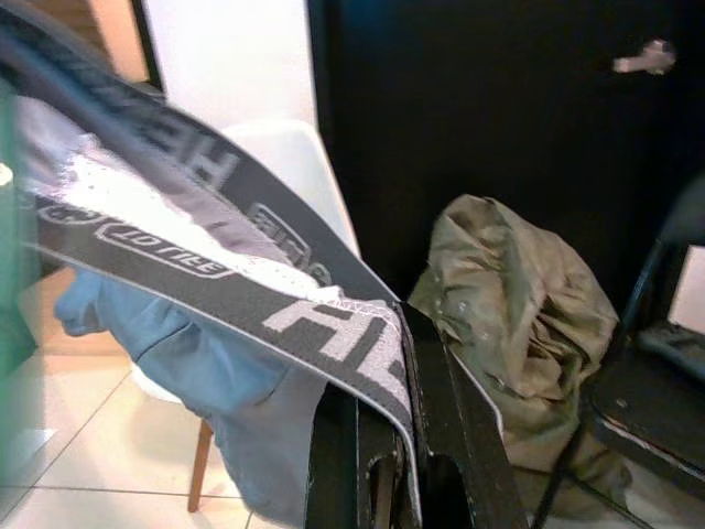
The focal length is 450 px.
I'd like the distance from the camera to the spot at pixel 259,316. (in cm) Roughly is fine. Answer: 8 cm
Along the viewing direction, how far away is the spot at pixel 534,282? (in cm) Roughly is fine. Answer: 81 cm
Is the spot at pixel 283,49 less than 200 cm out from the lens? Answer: yes
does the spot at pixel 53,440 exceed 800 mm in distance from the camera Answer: yes
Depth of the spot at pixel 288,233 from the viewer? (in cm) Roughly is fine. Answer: 16 cm
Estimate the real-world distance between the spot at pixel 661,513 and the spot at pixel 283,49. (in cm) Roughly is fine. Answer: 121 cm
